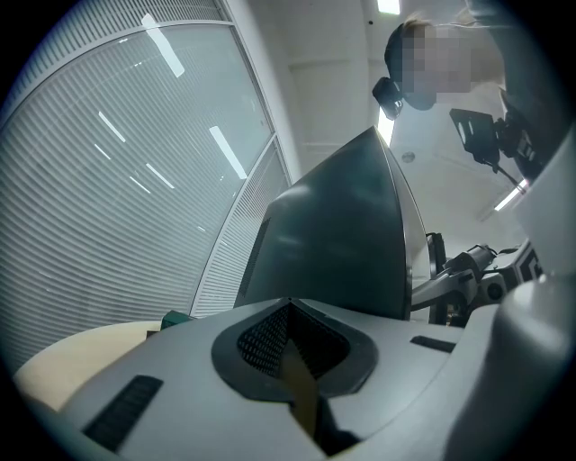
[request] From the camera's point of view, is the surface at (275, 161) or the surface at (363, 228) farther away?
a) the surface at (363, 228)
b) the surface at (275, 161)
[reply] b
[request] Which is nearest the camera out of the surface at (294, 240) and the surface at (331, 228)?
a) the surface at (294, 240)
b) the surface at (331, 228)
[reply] b
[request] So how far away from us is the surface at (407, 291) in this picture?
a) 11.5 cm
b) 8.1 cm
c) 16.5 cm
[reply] b
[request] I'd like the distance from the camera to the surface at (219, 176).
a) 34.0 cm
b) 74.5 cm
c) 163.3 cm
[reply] b
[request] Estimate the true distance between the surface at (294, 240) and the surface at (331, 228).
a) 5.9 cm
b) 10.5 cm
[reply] a
